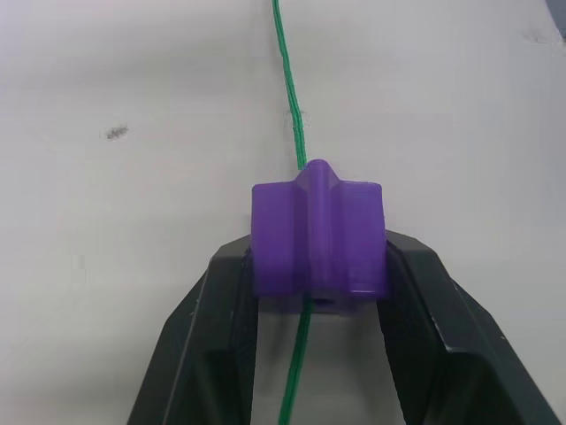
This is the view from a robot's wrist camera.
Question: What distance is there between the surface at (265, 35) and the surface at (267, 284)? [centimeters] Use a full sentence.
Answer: The surface at (265, 35) and the surface at (267, 284) sit about 10.4 cm from each other.

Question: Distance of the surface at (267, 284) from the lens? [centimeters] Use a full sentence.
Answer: The distance between the lens and the surface at (267, 284) is 7.7 cm.

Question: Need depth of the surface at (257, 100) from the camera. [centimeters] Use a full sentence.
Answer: From the lens, the surface at (257, 100) is about 12.3 cm away.

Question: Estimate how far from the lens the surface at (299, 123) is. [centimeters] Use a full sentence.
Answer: The surface at (299, 123) appears at a camera distance of 11.6 cm.

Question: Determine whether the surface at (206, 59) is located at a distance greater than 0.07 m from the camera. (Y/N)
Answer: Y

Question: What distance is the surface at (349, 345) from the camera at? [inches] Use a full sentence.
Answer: Relative to the camera, the surface at (349, 345) sits at a depth of 3.4 in.

